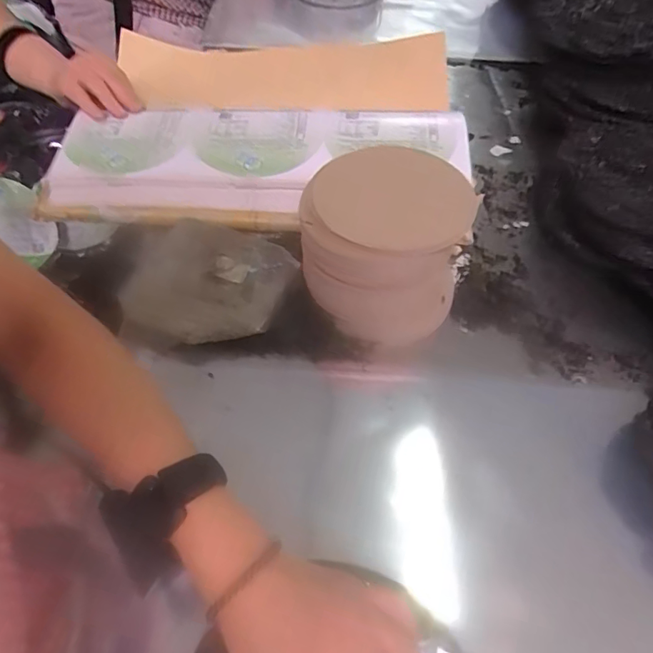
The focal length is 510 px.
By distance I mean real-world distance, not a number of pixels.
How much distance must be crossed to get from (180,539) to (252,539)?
0.04 metres

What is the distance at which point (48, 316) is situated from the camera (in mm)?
303

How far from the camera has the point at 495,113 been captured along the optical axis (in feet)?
2.48

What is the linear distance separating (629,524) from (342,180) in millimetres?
387

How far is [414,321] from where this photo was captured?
1.674 ft

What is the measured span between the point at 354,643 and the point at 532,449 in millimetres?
260

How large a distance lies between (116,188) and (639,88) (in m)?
0.65

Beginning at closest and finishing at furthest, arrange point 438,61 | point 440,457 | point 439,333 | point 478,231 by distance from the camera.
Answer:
point 440,457 → point 439,333 → point 478,231 → point 438,61

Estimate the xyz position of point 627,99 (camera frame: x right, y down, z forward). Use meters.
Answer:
(0.379, -0.286, 0.643)

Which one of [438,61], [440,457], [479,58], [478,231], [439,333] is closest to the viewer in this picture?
[440,457]

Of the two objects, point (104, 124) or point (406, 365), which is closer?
point (406, 365)

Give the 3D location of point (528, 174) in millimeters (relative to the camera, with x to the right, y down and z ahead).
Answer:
(262, -197, 663)

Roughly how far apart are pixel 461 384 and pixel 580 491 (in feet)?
0.44

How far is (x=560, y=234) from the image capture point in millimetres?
579

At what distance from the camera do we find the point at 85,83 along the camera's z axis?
641 mm

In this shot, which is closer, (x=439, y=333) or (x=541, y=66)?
(x=439, y=333)

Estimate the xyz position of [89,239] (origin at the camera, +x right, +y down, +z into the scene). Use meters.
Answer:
(-0.392, -0.144, 0.845)

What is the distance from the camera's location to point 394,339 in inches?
20.18

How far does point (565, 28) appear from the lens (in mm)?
709

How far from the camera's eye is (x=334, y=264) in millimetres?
461

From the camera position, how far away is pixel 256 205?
58.7 cm

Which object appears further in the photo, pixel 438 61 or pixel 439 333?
pixel 438 61

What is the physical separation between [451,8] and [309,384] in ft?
2.51
